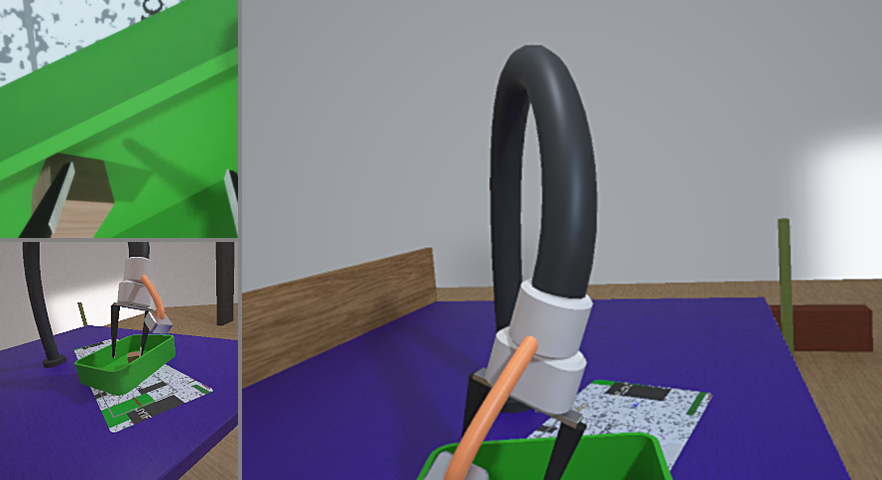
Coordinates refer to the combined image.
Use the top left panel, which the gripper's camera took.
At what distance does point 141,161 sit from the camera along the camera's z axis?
7.33 inches

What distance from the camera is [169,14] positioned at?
0.398 ft

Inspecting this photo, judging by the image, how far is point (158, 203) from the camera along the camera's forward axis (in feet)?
0.735

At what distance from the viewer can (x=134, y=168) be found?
18.9cm

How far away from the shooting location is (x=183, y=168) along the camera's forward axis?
0.670 feet

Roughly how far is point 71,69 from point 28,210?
4.66 inches

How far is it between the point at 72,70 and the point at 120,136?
64 mm

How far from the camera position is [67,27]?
0.124m

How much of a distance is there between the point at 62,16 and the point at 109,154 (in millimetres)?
91

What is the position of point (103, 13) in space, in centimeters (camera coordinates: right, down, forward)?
(-0.7, -5.1, 12.3)

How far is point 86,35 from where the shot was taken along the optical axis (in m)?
0.128

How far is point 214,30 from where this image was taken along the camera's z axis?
3.75 inches

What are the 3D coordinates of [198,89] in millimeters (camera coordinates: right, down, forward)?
(52, -19, 160)

